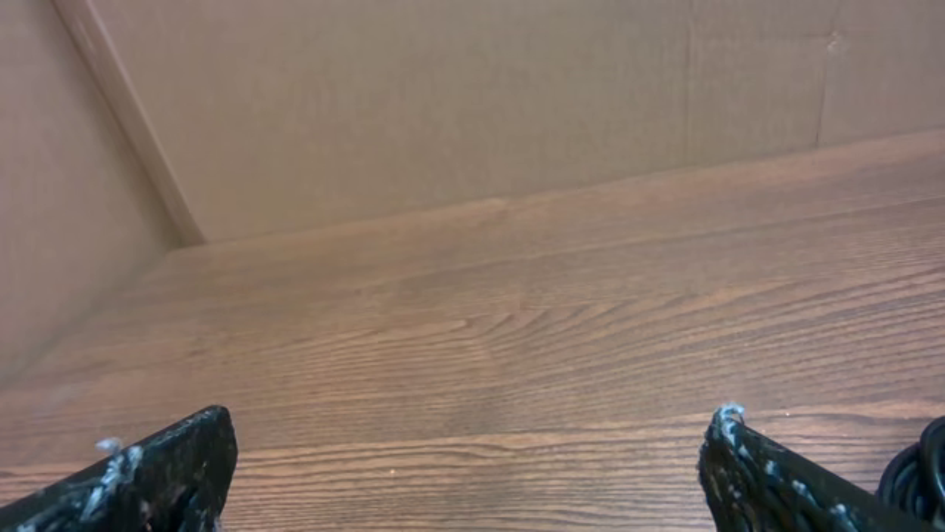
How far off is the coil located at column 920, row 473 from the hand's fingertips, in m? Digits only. 0.237
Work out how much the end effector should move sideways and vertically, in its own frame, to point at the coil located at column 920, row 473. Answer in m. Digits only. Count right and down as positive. 0.199, 0.103
